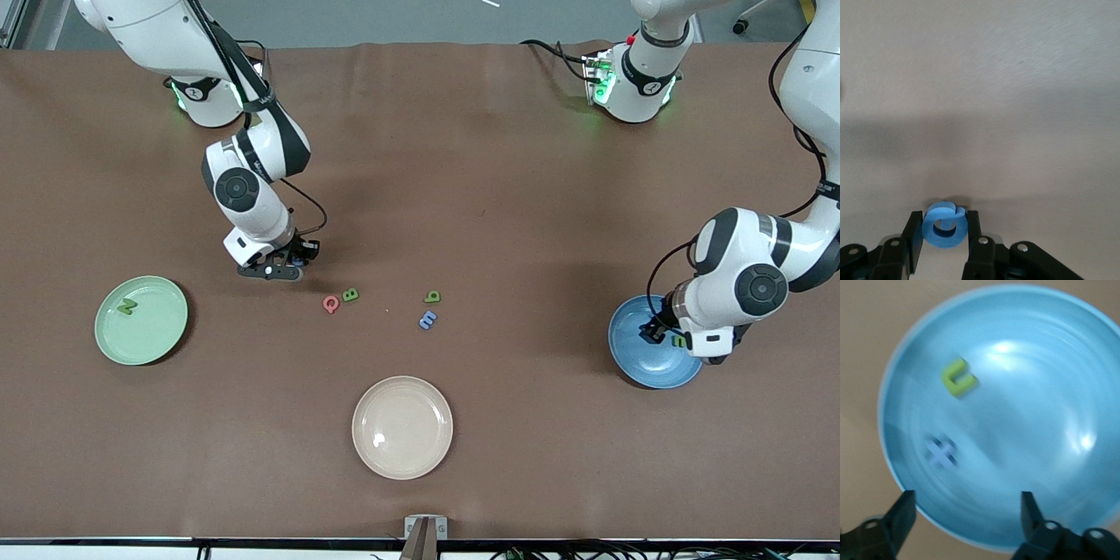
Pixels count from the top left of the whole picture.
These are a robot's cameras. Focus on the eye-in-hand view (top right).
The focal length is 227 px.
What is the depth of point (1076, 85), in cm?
14.8
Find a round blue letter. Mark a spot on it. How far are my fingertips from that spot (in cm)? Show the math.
Where the fingertips would meet: pixel (944, 223), depth ≈ 16.4 cm
Round blue letter: pixel (943, 224), depth ≈ 15.2 cm
Ahead = object depth − fingertip depth = 15.2 − 16.4 = -1.2 cm
Right of the fingertips ≈ 0.0 cm
Down from the fingertips ≈ -0.3 cm
Total distance = √(ahead² + right² + down²) = √((-1.2)² + 0.0² + (-0.3)²) = 1.2 cm
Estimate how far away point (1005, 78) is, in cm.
14.8
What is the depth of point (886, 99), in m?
0.15
